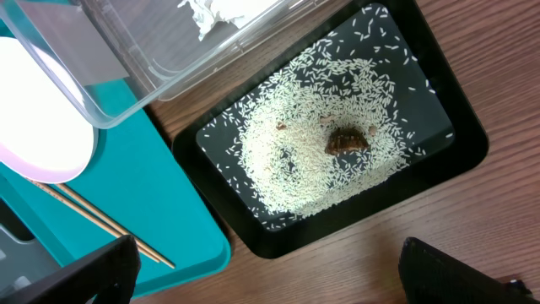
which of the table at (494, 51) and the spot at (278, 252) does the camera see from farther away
The farther one is the spot at (278, 252).
